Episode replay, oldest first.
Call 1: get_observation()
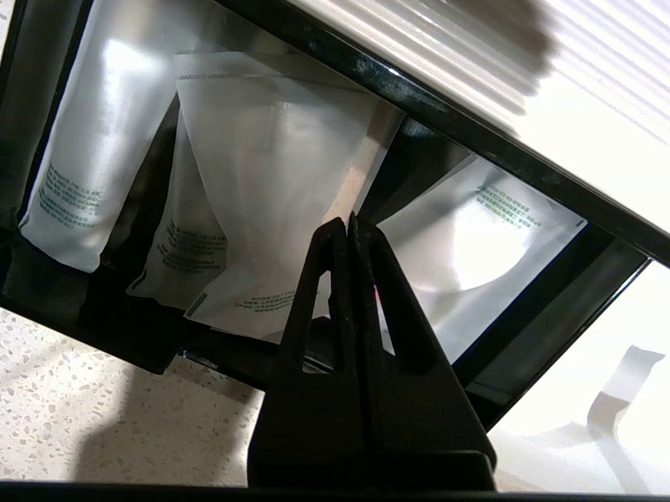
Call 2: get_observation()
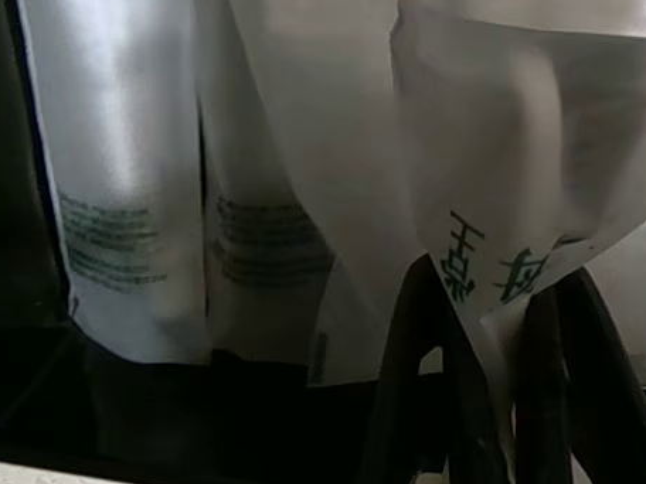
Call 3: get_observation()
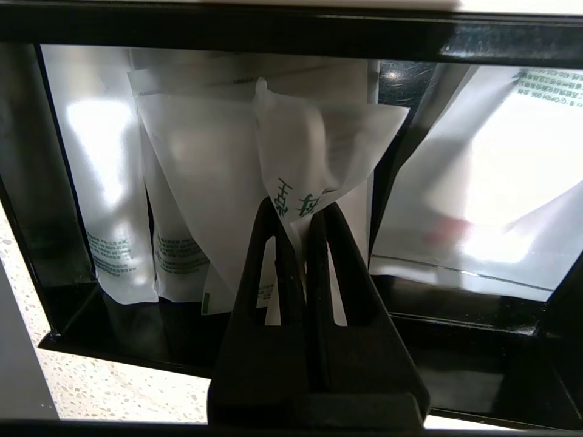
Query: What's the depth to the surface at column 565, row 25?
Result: 6.8 cm
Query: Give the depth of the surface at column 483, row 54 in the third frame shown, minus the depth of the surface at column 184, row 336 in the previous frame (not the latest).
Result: -10.6 cm
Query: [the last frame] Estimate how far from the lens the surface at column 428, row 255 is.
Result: 15.2 cm
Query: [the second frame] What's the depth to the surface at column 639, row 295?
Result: 14.7 cm
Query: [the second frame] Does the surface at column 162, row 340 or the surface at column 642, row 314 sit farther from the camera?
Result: the surface at column 162, row 340
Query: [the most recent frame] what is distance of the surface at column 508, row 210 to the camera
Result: 13.0 cm
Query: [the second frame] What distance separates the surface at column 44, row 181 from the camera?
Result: 18.5 cm
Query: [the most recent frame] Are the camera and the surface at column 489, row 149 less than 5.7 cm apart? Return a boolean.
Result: false
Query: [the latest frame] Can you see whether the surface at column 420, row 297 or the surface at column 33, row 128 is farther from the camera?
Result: the surface at column 420, row 297
